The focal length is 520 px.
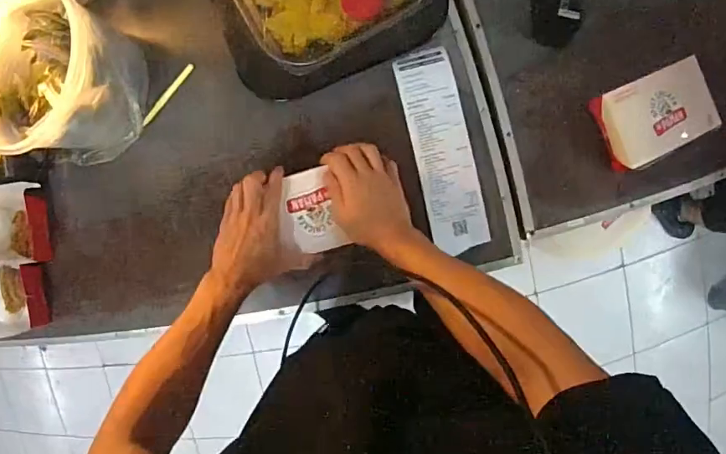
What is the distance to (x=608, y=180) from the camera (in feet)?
2.262

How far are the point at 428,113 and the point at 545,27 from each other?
0.747ft

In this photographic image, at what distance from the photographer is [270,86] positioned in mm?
726

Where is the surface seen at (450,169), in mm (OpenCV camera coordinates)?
(121, -77, 701)

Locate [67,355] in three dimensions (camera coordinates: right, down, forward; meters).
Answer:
(-1.094, 0.532, 1.690)

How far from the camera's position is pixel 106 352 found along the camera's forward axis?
5.473 ft

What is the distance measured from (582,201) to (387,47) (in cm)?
35.7

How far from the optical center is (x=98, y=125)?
2.240ft

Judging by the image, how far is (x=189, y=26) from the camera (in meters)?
0.731

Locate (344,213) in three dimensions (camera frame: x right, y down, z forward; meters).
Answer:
(-0.023, -0.017, 0.631)

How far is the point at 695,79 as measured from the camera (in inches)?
23.93

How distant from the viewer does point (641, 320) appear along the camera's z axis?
4.745 ft

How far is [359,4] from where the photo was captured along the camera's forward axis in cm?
66.5

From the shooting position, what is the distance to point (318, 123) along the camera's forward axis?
0.741 metres

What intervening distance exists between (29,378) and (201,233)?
5.235 feet
